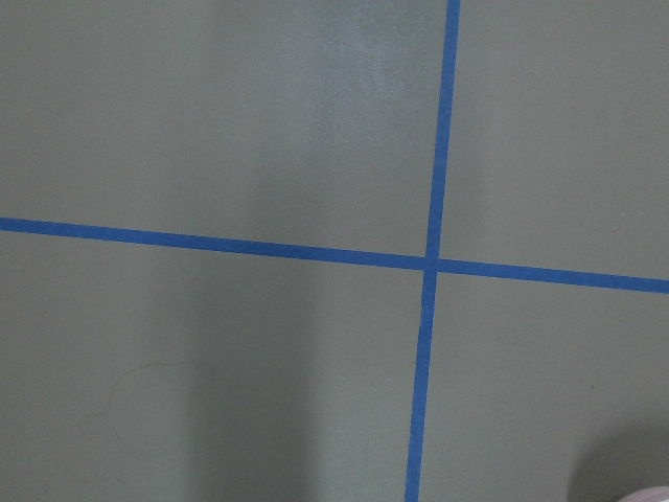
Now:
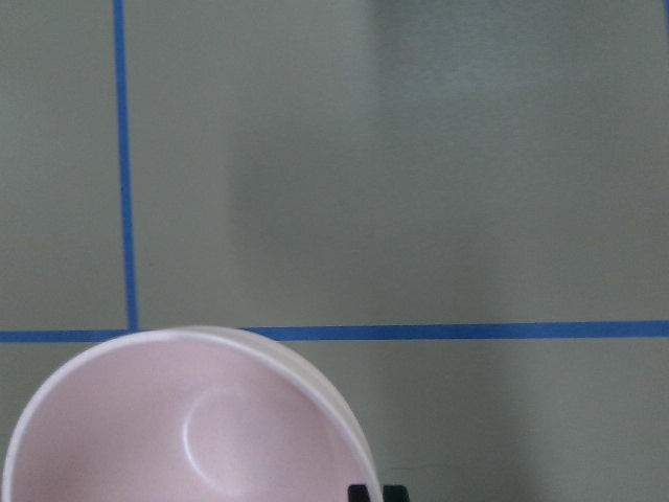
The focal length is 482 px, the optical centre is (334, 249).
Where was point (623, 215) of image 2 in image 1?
[406, 168]
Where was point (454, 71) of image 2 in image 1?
[293, 25]
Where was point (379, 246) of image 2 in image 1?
[205, 164]
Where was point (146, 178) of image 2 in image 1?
out of view
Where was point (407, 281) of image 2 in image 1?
[224, 199]
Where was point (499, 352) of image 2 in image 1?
[293, 270]
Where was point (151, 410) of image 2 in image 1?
out of view
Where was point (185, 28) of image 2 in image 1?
out of view
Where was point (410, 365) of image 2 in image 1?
[215, 274]
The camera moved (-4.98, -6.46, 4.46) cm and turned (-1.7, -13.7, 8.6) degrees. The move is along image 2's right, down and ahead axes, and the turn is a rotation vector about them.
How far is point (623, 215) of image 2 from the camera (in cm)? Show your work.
In image 1: (406, 168)
Lens distortion: small
Without the rotation = (406, 168) rotated by (1.7, 13.7, -8.6) degrees = (516, 128)
Shift in x = 516 - 623 = -107 px
Pixels from centre = 516 - 334 = 182 px
Depth = (focal length * move right - pixels from centre * move ahead) / shift = (482 * (-4.98) - 182 * 4.46) / (-107) = (-2400.36 - 811.72) / (-107) = -3212.08 / (-107) = 30.0 cm
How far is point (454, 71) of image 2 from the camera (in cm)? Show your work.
In image 1: (293, 25)
Lens distortion: small
Without the rotation = (293, 25) rotated by (1.7, 13.7, -8.6) degrees = (374, 7)
Shift in x = 374 - 454 = -80 px
Pixels from centre = 374 - 334 = 40 px
Depth = (focal length * move right - pixels from centre * move ahead) / shift = (482 * (-4.98) - 40 * 4.46) / (-80) = (-2400.36 - 178.4) / (-80) = -2578.76 / (-80) = 32.2 cm
